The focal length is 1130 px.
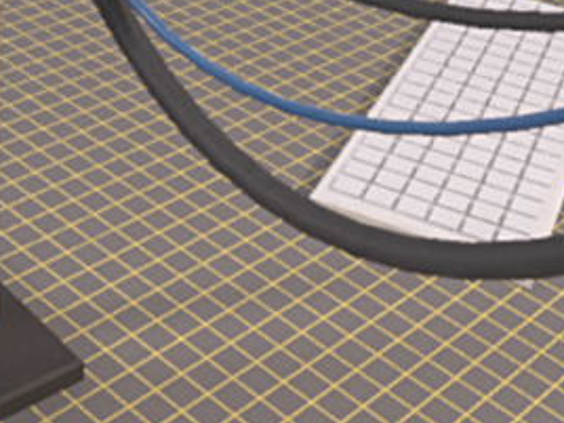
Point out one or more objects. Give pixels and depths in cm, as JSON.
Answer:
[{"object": "keyboard", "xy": [474, 169], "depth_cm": 69.9}]

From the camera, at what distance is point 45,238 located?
0.604m

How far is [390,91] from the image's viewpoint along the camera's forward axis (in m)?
0.770

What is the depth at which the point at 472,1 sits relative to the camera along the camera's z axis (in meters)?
0.902

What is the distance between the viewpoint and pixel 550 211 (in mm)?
679
